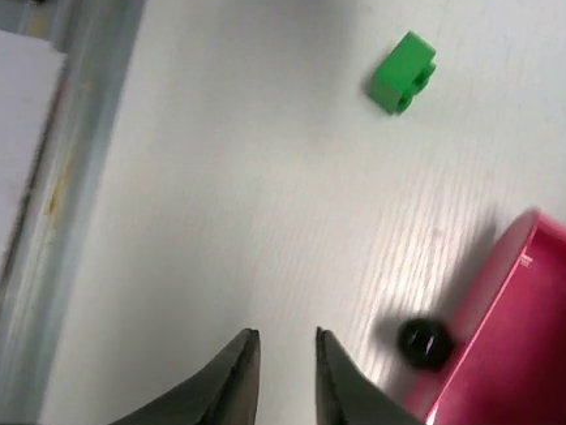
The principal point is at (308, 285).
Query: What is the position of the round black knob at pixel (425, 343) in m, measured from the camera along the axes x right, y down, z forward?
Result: (0.059, 0.029, 0.256)
